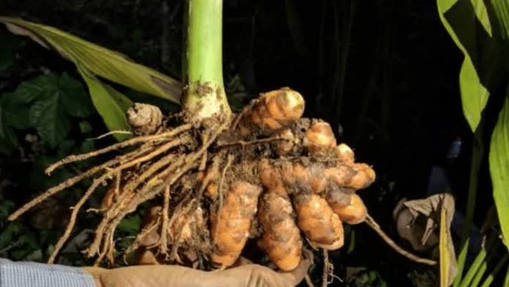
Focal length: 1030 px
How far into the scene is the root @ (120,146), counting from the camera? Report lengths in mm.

Its depth is about 831 mm.

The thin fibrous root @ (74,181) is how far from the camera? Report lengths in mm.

Around 808 mm.

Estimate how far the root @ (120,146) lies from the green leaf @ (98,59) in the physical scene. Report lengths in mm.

150 mm or so.

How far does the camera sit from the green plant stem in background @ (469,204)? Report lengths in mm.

I'd say 931 mm.

